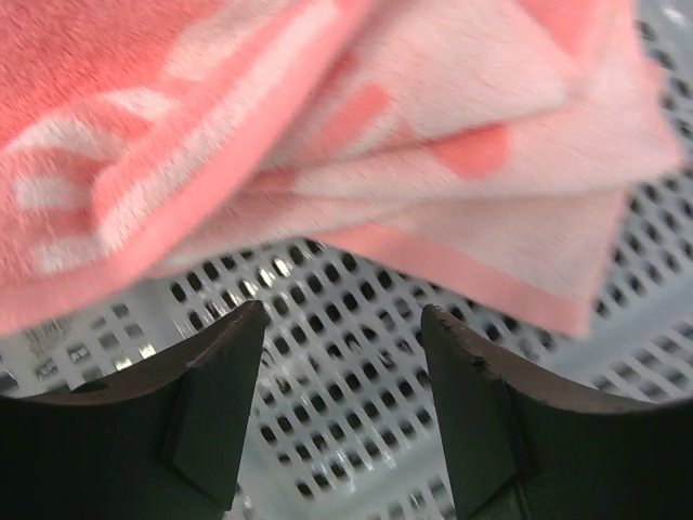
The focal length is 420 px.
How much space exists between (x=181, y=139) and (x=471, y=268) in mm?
129

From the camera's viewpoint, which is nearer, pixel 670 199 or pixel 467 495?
pixel 467 495

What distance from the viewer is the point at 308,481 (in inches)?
7.80

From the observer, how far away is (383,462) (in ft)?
0.649

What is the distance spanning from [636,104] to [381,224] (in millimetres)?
111

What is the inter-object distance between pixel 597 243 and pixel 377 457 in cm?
14.3

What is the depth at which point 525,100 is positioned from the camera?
153mm

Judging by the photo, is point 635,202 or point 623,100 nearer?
point 623,100

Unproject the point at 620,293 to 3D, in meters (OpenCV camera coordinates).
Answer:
(0.126, 0.013, 0.194)

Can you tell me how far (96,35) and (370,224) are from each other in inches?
4.63

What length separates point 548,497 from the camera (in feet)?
0.205

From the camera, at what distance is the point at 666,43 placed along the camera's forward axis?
0.191 metres

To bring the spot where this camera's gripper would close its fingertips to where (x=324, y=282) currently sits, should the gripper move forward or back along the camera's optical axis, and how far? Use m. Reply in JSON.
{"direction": "forward", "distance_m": 0.047}

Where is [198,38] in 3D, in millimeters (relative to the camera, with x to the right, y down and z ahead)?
(-52, -79, 146)

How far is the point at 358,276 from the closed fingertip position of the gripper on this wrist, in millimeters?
49

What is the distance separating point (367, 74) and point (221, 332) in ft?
0.325

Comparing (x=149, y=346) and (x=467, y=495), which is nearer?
(x=467, y=495)

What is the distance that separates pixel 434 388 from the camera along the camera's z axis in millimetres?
130

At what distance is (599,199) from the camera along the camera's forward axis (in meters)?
0.192

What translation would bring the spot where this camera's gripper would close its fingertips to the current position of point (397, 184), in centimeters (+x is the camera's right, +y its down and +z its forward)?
(2.1, -5.0, 1.4)

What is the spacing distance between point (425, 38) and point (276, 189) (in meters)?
0.076

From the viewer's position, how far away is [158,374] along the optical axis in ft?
0.272

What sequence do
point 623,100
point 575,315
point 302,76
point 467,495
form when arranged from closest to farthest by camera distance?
point 467,495 < point 302,76 < point 623,100 < point 575,315

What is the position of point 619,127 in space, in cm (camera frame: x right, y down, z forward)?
(10.6, -5.3, 16.3)

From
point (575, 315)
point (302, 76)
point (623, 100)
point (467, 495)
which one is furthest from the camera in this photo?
point (575, 315)

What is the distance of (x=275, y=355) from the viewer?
19.8 centimetres

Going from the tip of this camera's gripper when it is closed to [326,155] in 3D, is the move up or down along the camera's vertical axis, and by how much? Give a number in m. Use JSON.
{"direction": "up", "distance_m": 0.059}
